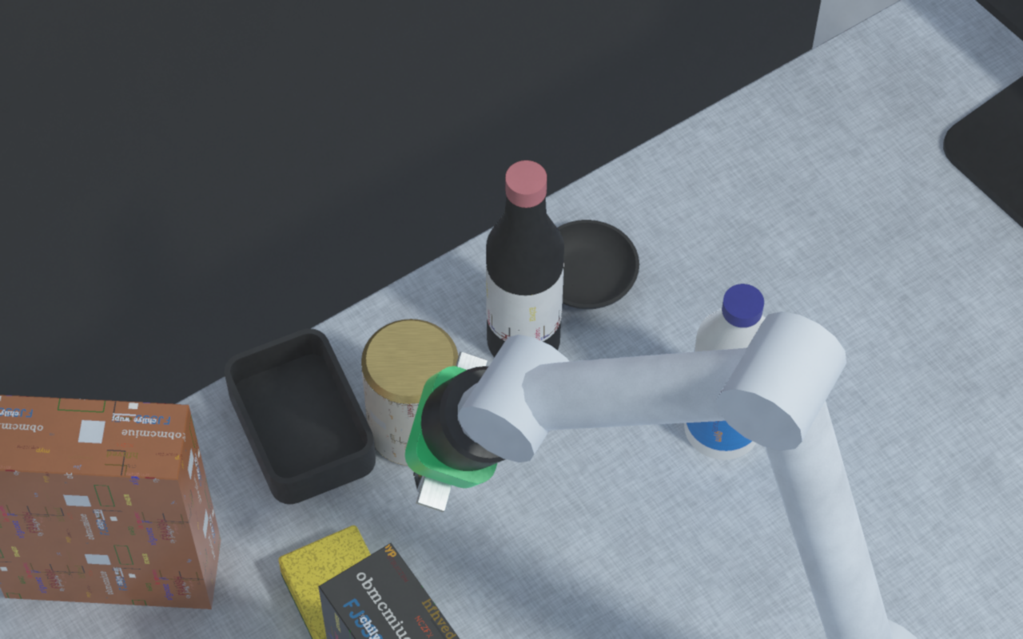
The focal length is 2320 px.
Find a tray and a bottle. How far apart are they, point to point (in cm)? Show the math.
Tray: at (300, 416), depth ≈ 184.7 cm
Bottle: at (524, 263), depth ≈ 174.5 cm
Gap in the image plane ≈ 21.4 cm
Depth gap = 184.7 − 174.5 = 10.2 cm
Distance = √(gap in the image plane² + depth gap²) = √(21.4² + 10.2²) = 23.7 cm
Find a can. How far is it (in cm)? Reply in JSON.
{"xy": [400, 379], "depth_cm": 174.2}
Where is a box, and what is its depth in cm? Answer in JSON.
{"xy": [105, 504], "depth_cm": 161.7}
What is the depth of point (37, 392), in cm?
239.4
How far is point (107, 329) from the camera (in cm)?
238.3
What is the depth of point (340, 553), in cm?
175.7
